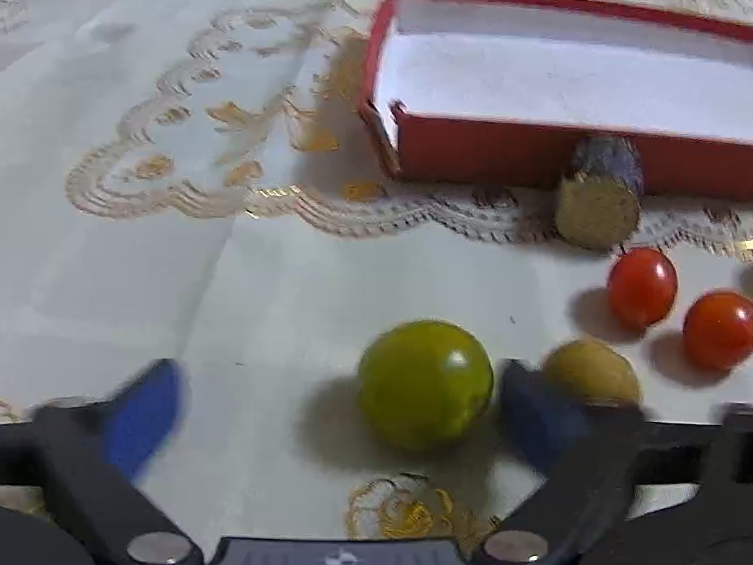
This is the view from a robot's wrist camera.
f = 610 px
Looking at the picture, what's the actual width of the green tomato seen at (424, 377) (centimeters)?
About 3.4 cm
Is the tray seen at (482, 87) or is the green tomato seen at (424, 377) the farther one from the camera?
The tray
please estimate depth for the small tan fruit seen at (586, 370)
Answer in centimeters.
About 14.3 cm
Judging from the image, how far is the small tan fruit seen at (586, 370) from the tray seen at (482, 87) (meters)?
About 0.220 m
